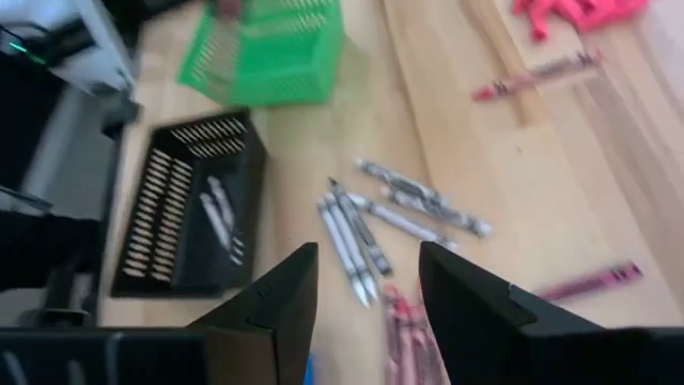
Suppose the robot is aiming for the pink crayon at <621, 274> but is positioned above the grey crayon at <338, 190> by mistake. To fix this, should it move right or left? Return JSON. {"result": "right"}
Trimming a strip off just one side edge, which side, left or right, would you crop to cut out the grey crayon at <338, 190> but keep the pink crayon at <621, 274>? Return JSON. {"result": "left"}
